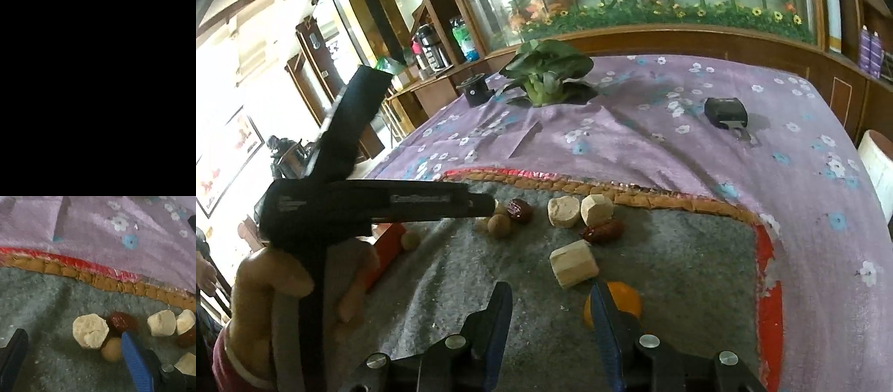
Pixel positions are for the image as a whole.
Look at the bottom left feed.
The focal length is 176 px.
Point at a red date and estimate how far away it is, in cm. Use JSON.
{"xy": [122, 320], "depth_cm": 13.9}
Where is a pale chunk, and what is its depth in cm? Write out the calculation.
Position in the image: (90, 331)
Edge pixels: (73, 321), (105, 339)
Apparent size = √((105 − 73)² + (339 − 321)²) = 37 px
Real size ≈ 2.8 cm
Distance = focal length × real size / apparent size = 176 × 2.8 / 37 = 13.3 cm
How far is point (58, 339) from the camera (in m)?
0.14
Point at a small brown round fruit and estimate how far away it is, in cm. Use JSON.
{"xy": [112, 352], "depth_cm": 12.2}
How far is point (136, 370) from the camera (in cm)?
8.4
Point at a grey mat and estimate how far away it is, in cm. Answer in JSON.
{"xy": [19, 310], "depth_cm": 14.1}
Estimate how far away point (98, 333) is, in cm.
12.8
